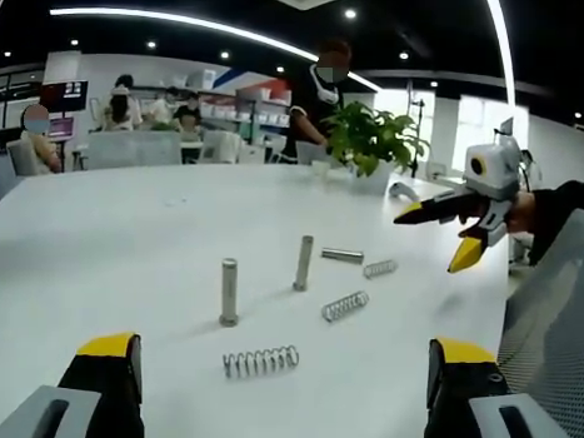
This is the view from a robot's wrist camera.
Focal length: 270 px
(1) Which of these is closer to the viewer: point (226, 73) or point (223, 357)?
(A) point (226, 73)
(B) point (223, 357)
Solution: (B) point (223, 357)
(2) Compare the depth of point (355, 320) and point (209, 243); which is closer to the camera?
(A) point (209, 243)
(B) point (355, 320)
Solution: (B) point (355, 320)
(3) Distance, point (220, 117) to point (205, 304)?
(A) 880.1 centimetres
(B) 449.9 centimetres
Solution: (B) 449.9 centimetres
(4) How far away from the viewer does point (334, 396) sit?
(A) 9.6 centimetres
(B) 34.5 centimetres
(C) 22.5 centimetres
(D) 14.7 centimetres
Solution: (D) 14.7 centimetres
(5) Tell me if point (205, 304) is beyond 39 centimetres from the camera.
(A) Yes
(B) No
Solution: (B) No
